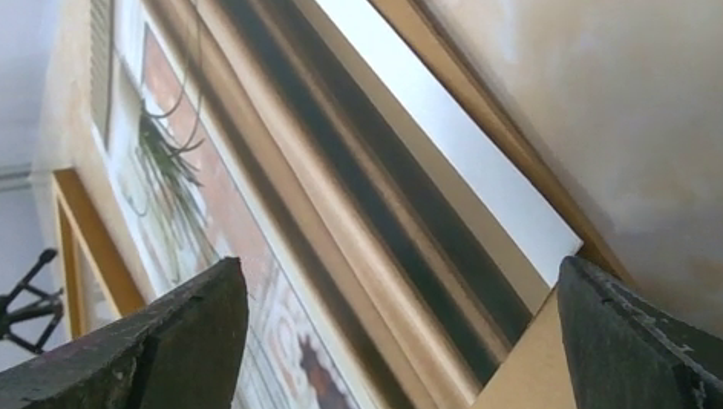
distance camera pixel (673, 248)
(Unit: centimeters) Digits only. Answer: 12.6
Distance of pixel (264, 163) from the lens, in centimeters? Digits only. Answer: 28.2
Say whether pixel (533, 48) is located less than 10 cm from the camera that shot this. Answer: No.
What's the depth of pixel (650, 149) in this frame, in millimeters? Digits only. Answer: 127
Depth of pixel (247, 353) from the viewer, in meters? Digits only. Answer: 0.342
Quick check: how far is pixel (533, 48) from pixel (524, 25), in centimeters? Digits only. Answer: 0.6
